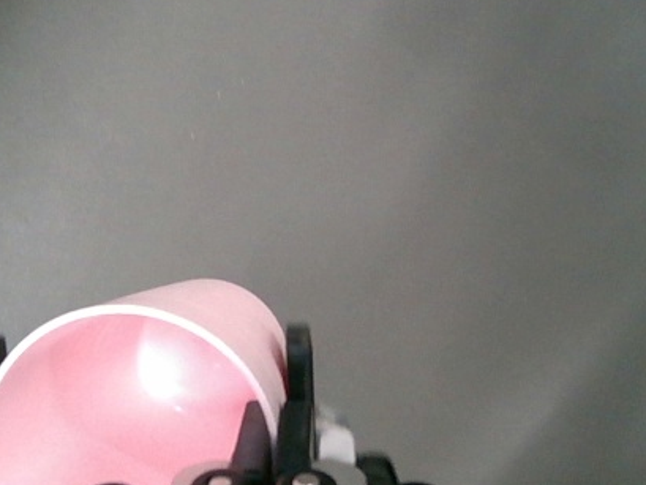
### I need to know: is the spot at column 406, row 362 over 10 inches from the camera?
yes

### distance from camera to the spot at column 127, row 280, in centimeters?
56.2 centimeters

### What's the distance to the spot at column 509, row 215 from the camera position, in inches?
22.3 inches

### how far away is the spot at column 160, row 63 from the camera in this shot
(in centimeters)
49.3 centimeters

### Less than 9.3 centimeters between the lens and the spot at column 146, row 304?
no

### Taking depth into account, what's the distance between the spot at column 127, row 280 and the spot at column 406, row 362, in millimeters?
284 millimeters

